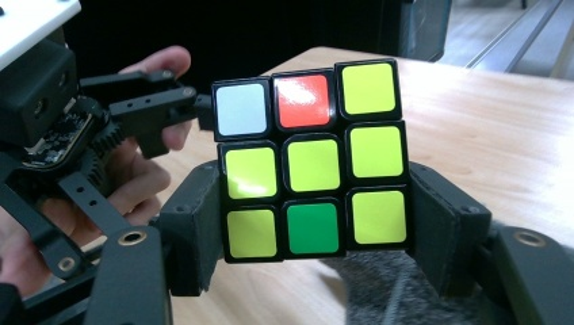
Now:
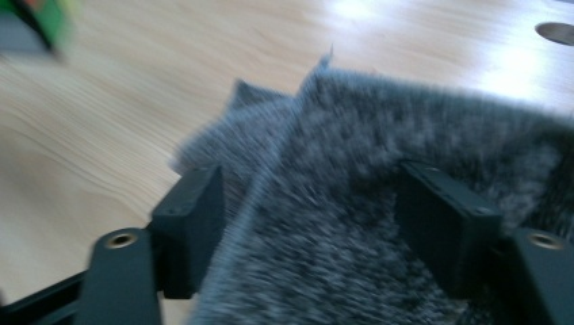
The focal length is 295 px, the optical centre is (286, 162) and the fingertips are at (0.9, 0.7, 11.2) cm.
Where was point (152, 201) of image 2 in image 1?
[298, 280]
